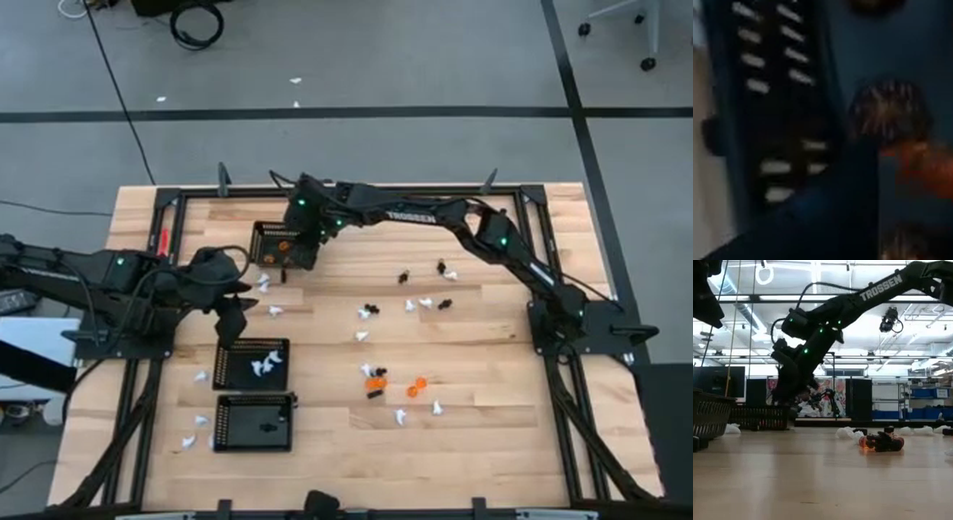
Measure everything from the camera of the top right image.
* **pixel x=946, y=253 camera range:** 167 millimetres
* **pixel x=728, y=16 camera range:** 147 millimetres
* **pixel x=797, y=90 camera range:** 166 millimetres
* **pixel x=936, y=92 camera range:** 177 millimetres
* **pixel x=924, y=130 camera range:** 172 millimetres
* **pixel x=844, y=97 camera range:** 184 millimetres
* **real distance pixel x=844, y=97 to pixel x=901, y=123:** 24 millimetres
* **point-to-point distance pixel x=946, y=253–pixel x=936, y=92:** 48 millimetres
